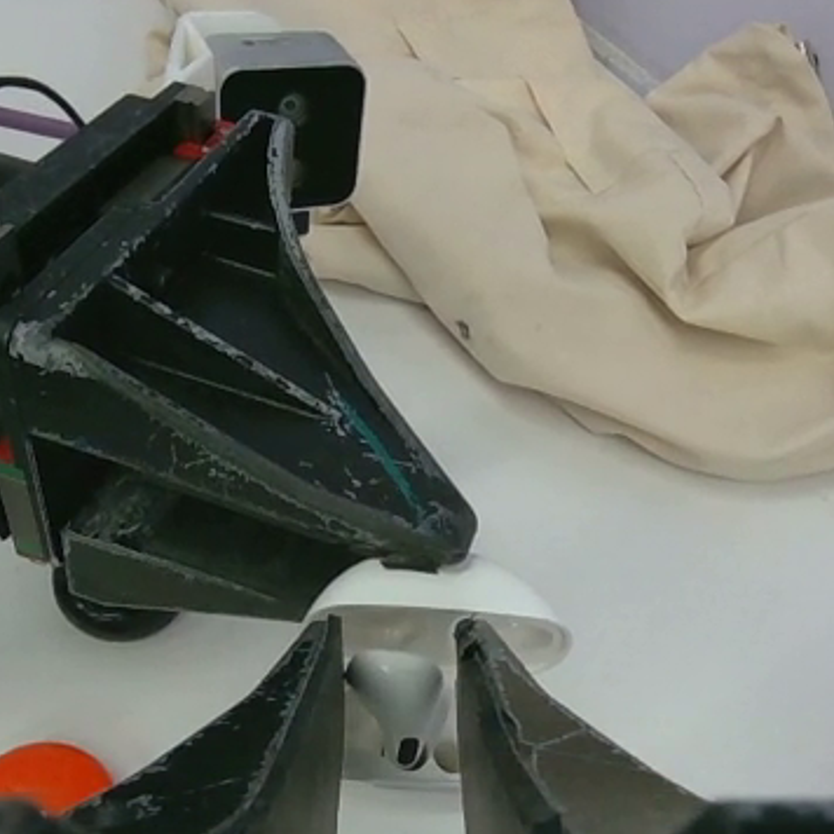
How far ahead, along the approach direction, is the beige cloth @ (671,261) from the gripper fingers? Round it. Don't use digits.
Twenty-eight centimetres

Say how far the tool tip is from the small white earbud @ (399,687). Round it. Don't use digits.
One centimetre

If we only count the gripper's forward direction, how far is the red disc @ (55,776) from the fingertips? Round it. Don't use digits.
Four centimetres

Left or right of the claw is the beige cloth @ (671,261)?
Right

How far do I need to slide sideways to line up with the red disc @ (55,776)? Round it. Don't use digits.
Left eleven centimetres

